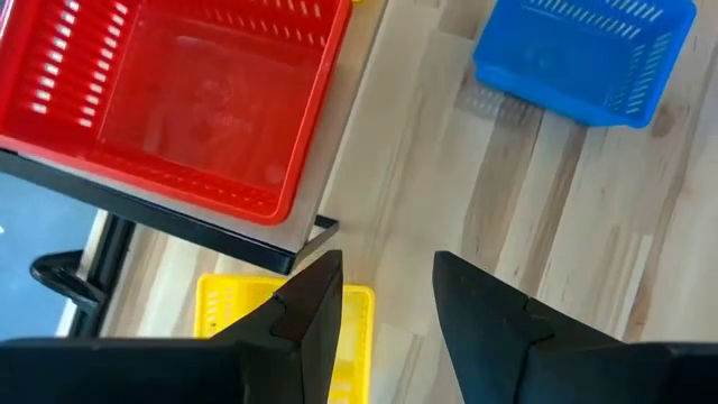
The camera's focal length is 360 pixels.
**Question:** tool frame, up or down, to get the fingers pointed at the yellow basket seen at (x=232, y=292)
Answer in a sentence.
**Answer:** To aim directly at the yellow basket seen at (x=232, y=292), the end effector must shift, in its own frame, down.

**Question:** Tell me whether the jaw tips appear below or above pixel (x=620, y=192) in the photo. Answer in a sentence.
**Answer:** In the photo, the jaw tips are below pixel (x=620, y=192).

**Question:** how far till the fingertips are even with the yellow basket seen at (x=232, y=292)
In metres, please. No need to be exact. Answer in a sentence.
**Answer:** The forward distance from the fingertips along the approach axis to the yellow basket seen at (x=232, y=292) is 0.21 metres.

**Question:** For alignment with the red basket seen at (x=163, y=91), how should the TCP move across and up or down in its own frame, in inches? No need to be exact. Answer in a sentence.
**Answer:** In the gripper frame, pointing the fingers straight at the red basket seen at (x=163, y=91) calls for a shift of 5 inches to the left and 2 inches up.

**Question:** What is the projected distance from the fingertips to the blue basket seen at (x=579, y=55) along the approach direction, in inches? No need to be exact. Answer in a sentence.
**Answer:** The gripper's remaining advance to be level with the blue basket seen at (x=579, y=55) is 12 inches.

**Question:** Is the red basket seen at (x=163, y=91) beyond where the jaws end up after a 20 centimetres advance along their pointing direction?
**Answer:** no

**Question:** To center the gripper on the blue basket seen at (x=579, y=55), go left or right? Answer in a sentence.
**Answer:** Relative to the gripper, the blue basket seen at (x=579, y=55) is on the right.

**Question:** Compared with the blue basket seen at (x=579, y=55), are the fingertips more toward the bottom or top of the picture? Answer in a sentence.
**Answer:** The fingertips are nearer the bottom of the picture than the blue basket seen at (x=579, y=55).

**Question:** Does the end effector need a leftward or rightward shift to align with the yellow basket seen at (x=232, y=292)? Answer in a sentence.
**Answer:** From the hand's current position, the yellow basket seen at (x=232, y=292) is to the left.

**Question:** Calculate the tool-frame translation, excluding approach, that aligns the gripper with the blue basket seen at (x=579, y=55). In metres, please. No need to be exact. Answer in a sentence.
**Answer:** The in-plane displacement from the gripper axis to the blue basket seen at (x=579, y=55) amounts to 0.21 metres to the right and 0.07 metres up.

